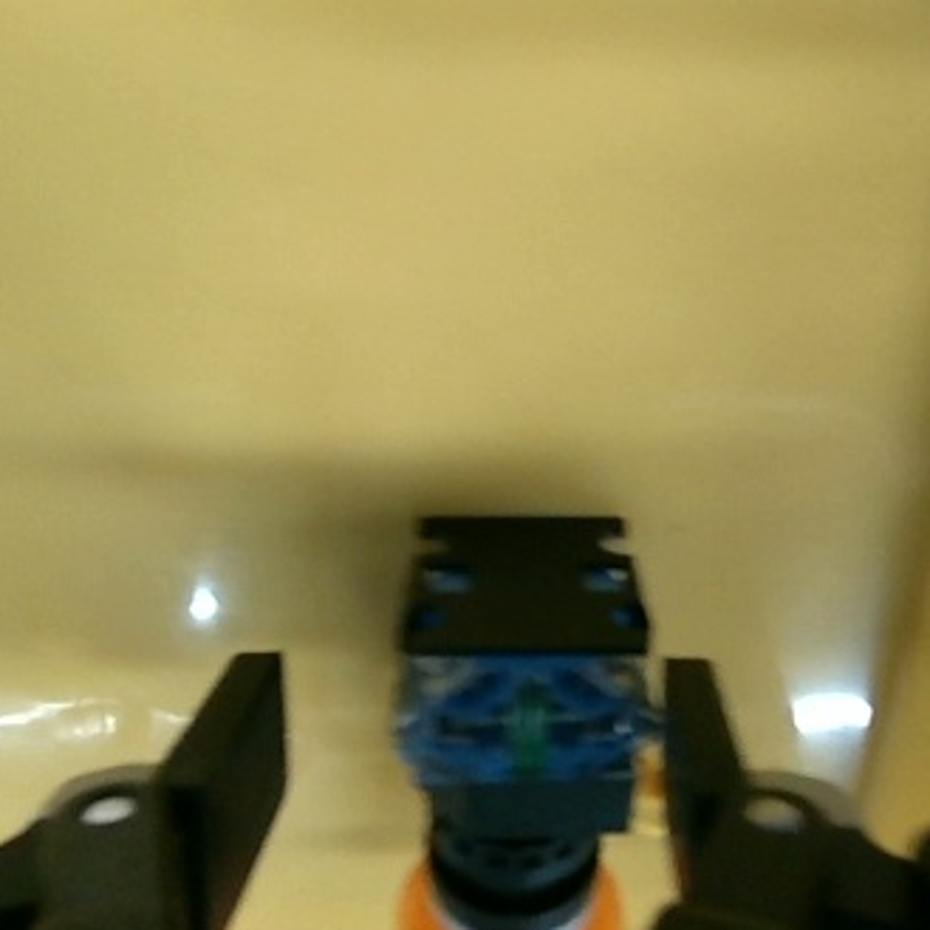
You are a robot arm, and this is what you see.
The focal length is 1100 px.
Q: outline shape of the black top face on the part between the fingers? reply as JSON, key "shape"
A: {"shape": "roughly rectangular"}
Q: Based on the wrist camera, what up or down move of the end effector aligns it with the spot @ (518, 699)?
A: Around 8 millimeters up, I think.
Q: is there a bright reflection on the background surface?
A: Yes, there are bright white glints on it.
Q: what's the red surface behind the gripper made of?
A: Surface is yellowish tan, not red; material unclear.
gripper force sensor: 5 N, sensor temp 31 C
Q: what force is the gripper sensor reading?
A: The gripper force sensor reads 5 N.
